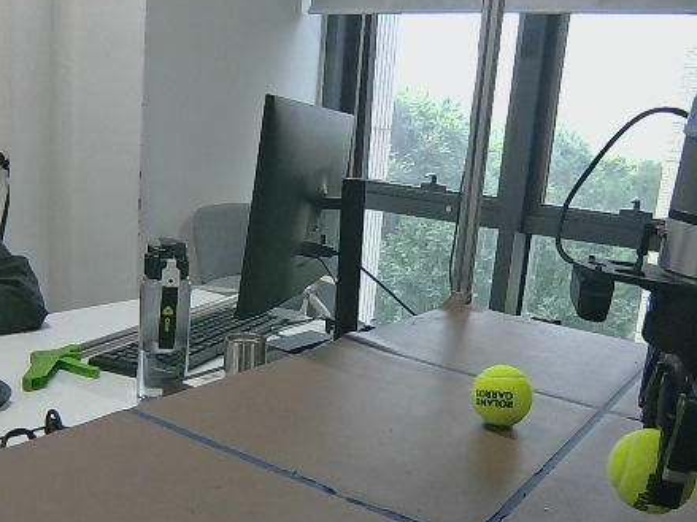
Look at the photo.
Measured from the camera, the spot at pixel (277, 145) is 3.4ft away.
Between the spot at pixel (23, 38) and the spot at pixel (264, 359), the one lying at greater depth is the spot at pixel (23, 38).
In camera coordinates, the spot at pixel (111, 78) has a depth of 7.7ft.
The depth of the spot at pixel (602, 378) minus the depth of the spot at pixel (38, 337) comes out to -1.0ft.
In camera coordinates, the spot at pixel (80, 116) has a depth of 8.0ft.
